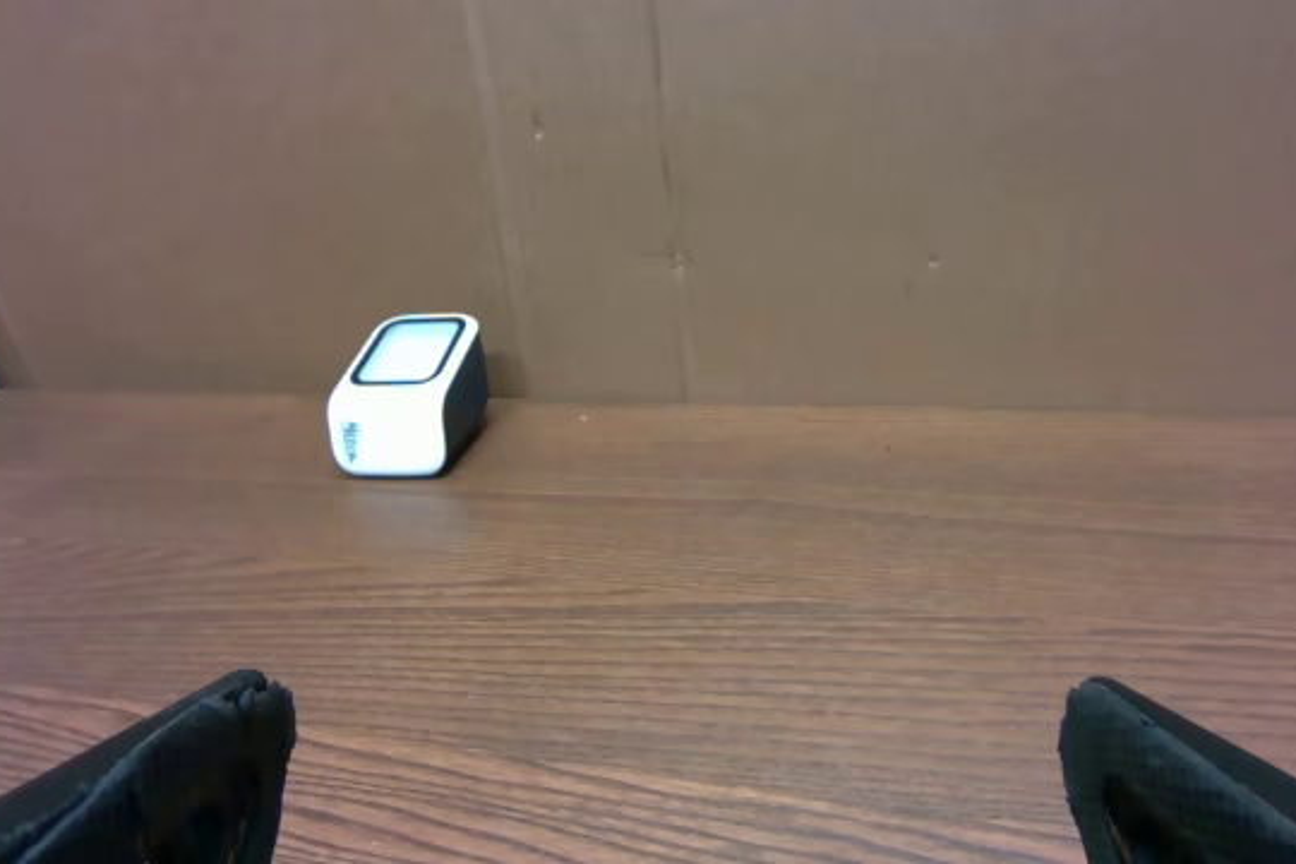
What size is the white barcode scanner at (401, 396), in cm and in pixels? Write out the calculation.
Actual size: about 11.1 cm
Edge pixels: (332, 396), (486, 396)
Size in pixels = 486 - 332 = 154 px
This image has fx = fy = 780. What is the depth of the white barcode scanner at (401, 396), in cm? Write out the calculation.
Distance from the camera = focal length * actual size / size in pixels = 780 * 11.1 / 154 = 56.2 cm
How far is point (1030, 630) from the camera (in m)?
0.37
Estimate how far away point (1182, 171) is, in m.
0.50
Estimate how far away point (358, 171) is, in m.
0.65
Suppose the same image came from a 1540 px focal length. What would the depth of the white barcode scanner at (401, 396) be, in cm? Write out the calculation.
Distance from the camera = focal length * actual size / size in pixels = 1540 * 11.1 / 154 = 111.0 cm
